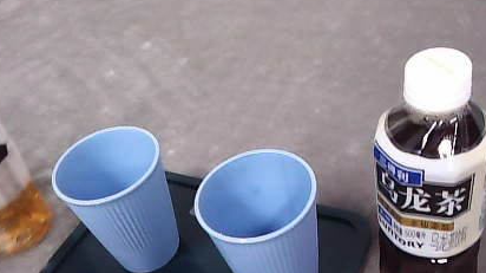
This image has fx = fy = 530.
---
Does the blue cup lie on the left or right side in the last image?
left

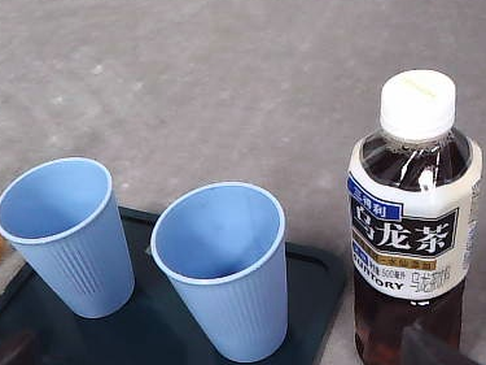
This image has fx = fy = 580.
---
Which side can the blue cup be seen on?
left

